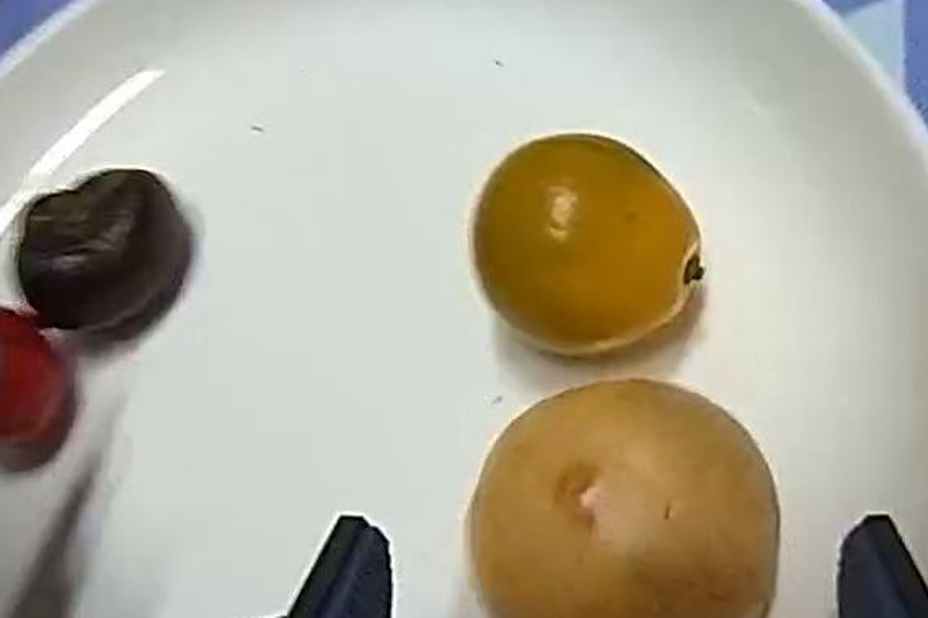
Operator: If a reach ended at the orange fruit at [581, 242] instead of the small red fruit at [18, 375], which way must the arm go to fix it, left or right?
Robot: left
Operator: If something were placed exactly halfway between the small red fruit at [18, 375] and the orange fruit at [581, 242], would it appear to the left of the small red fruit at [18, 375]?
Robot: no
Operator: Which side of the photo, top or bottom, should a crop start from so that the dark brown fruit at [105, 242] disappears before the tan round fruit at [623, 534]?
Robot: top
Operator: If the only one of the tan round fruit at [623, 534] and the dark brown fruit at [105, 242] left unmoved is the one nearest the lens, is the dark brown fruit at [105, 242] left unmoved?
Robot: no
